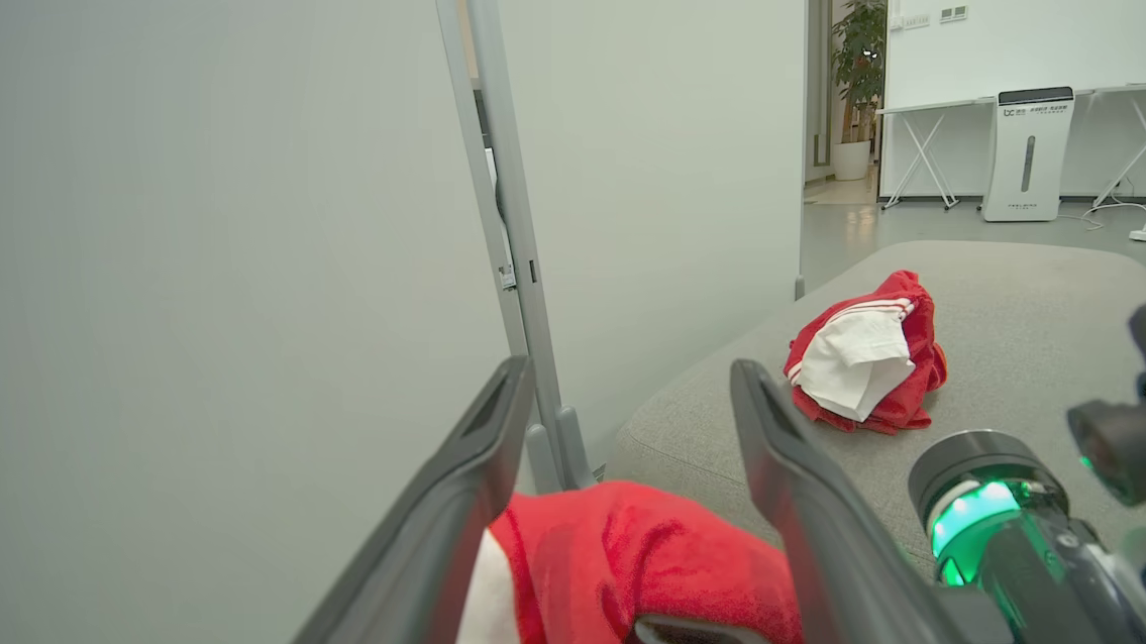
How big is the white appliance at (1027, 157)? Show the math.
Real span ~ 70.2 cm
Edges: (1019, 220), (1036, 89)
Span in pixels = sqrt((1036 - 1019)**2 + (220 - 89)**2) = 132 px
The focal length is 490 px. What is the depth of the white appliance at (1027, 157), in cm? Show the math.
Depth = focal length * real span / span in pixels = 490 * 70.2 / 132 = 260.6 cm
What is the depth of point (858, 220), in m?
3.391
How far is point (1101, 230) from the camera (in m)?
2.472
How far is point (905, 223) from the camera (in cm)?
316.8
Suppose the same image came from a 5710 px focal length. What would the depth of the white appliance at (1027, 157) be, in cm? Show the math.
Depth = focal length * real span / span in pixels = 5710 * 70.2 / 132 = 3036.7 cm
